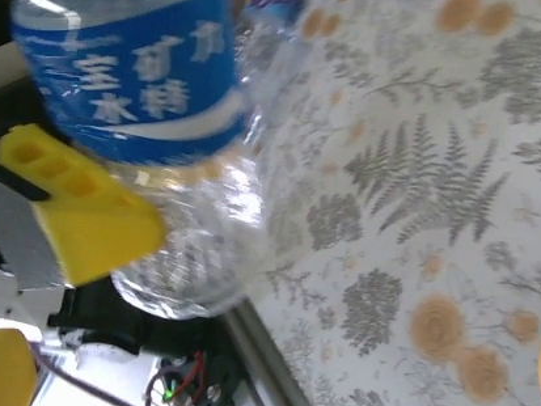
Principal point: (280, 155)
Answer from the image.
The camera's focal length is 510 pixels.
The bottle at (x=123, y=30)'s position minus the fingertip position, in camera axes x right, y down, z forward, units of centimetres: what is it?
[-4.1, -6.7, 3.6]
